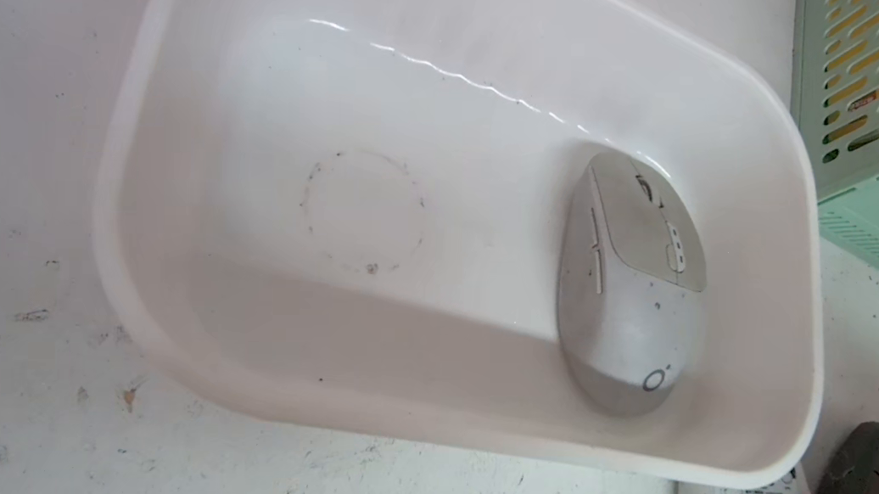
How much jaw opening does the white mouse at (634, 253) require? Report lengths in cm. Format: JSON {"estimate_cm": 6.0}
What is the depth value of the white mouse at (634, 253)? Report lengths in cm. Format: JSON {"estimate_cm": 22.8}
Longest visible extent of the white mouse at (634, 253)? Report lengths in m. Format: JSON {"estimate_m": 0.106}
